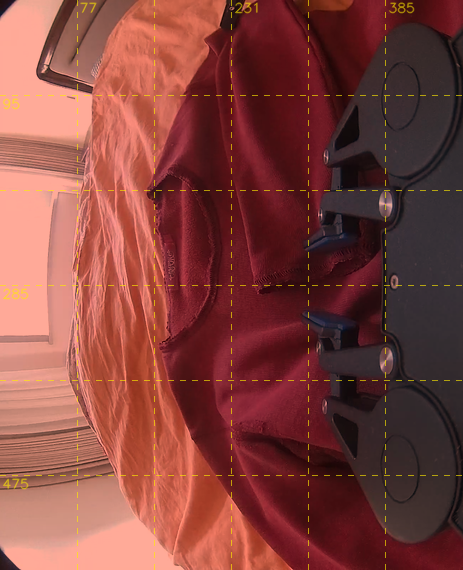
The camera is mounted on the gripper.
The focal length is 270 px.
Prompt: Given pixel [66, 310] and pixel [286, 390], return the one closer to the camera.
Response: pixel [286, 390]

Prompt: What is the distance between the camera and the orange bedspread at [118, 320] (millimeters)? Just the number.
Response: 351

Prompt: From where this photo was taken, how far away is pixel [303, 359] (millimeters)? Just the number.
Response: 158

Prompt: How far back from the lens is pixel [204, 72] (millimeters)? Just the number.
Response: 247

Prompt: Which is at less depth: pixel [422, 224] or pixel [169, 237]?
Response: pixel [422, 224]

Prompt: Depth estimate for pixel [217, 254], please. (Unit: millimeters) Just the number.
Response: 217

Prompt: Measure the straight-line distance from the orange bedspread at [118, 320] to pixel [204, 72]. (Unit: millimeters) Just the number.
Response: 352

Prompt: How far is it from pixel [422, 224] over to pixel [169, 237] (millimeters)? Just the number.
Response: 242

